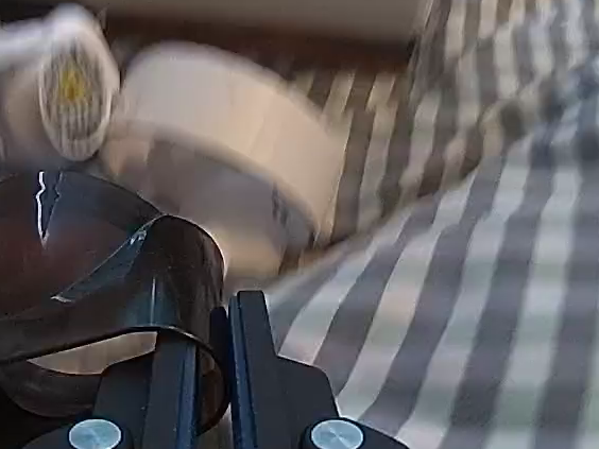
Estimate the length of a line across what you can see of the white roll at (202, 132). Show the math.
Actual size ≈ 8.0 cm
Edges: (129, 69), (321, 235)
Size in pixels = √((321 - 129)² + (235 - 69)²) = 254 px
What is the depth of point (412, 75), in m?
0.298
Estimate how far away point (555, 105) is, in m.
0.231
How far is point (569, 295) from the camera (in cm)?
13.1
